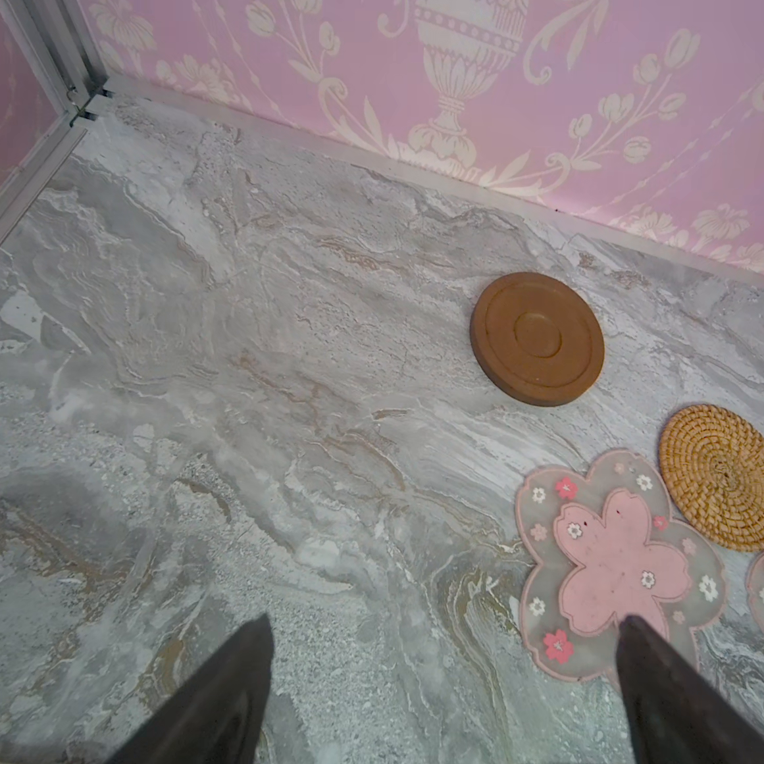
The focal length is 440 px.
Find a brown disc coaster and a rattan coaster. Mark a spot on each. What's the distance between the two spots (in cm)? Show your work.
Brown disc coaster: at (535, 324), depth ≈ 35.7 cm
Rattan coaster: at (719, 462), depth ≈ 34.4 cm
Offset across the image ≈ 17.4 cm
Depth offset = 35.7 - 34.4 = 1.3 cm
Distance = √(offset across the image² + depth offset²) = √(17.4² + 1.3²) = 17.4 cm
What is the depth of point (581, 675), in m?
0.263
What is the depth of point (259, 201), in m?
0.353
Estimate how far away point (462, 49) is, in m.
0.342
